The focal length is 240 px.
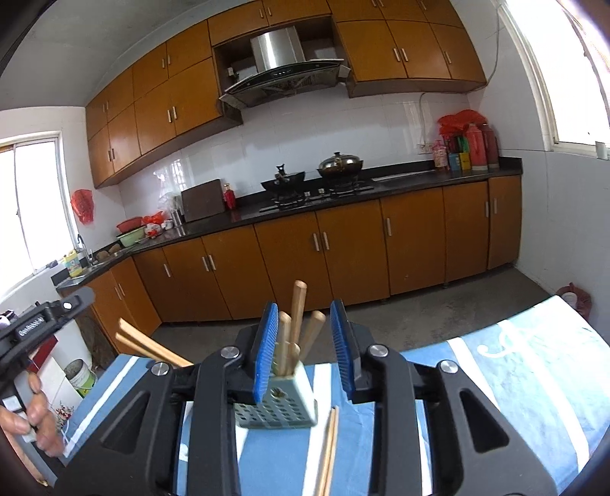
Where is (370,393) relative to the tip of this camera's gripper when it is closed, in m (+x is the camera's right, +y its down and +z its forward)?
(0.021, 0.012, -0.064)

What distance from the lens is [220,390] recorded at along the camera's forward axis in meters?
0.059

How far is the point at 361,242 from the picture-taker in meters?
1.349

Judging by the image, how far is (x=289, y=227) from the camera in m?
1.355

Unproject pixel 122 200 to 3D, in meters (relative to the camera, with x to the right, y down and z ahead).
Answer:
(-2.024, -0.527, 2.003)

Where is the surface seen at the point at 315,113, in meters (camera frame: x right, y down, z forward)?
(0.082, -1.041, 1.613)

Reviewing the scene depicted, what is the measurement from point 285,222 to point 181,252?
2.539 ft

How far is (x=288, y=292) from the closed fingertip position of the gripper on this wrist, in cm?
140.8

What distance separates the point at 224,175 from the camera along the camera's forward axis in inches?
72.31

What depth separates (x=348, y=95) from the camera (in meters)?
1.525

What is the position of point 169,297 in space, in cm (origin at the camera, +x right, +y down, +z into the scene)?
(-108.3, 39.4, 163.1)

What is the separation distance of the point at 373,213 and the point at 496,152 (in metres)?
1.169

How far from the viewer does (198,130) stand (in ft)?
4.741

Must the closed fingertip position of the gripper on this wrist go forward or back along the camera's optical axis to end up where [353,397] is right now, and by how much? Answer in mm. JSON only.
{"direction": "back", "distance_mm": 63}

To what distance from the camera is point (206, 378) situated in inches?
2.49

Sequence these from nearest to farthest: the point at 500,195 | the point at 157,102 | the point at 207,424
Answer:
the point at 207,424 < the point at 500,195 < the point at 157,102

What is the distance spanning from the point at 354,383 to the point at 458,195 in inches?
58.72

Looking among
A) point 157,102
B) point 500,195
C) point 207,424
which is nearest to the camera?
point 207,424

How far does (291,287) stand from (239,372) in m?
1.436

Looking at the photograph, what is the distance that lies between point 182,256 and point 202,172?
2.636 ft

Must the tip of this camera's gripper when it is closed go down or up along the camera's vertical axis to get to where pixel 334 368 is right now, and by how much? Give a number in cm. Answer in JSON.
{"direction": "down", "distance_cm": 18.1}

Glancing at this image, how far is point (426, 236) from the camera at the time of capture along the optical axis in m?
1.298

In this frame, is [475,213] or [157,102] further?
[157,102]

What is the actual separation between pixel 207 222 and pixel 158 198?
0.844 metres

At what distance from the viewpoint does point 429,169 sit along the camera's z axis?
64.77 inches

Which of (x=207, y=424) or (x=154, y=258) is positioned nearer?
(x=207, y=424)
